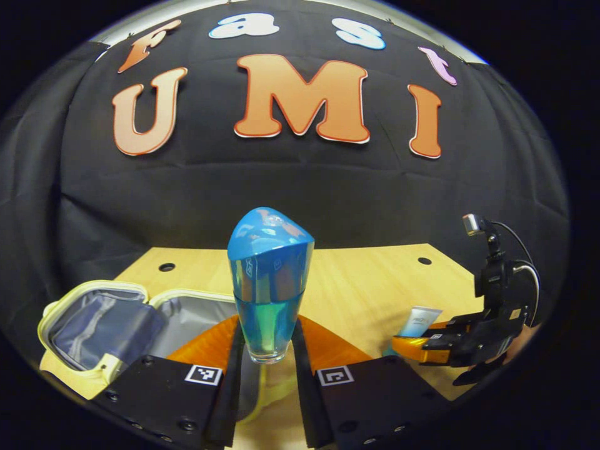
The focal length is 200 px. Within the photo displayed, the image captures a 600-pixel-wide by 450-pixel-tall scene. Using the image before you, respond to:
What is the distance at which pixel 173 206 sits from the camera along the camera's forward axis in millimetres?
556

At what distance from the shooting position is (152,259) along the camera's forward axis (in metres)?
0.56

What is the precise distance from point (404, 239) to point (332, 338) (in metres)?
0.76

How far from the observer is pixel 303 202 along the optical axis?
61.5cm

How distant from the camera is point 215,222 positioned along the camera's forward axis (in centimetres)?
60.9

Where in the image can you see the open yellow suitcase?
[102,325]

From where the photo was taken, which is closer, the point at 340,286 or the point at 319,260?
the point at 340,286

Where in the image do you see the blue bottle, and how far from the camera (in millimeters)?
(268,281), 79 millimeters

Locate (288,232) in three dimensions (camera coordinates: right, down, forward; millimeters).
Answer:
(-5, 4, 80)

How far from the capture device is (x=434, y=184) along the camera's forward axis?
2.087 ft

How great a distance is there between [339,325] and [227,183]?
51.7cm

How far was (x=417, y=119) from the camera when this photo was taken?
502mm

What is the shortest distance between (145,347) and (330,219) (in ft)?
2.09

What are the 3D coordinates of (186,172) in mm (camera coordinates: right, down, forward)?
(-334, -184, 510)

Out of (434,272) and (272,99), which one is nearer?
(272,99)

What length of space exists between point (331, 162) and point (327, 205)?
0.510ft

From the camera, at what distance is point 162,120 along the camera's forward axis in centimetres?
41.0

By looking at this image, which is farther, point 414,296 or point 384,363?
point 414,296

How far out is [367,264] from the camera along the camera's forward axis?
61.6 cm
